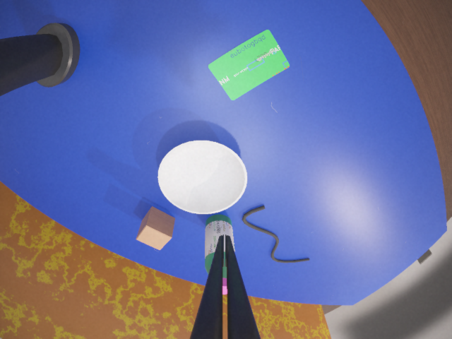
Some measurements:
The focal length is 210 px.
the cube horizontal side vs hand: Left
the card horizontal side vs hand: Right
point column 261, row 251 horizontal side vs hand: Right
